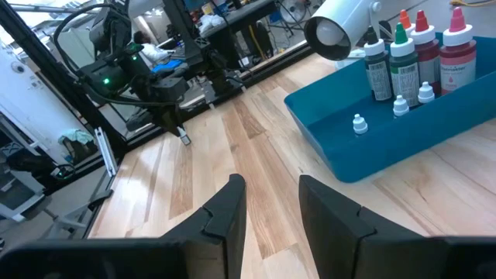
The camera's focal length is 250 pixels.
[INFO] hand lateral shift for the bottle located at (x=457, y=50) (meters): right: 0.239
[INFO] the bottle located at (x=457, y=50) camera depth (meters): 0.297
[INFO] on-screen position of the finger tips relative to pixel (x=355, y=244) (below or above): above
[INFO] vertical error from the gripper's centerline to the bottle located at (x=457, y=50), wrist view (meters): up: 0.052
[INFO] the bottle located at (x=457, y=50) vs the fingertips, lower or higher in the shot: higher
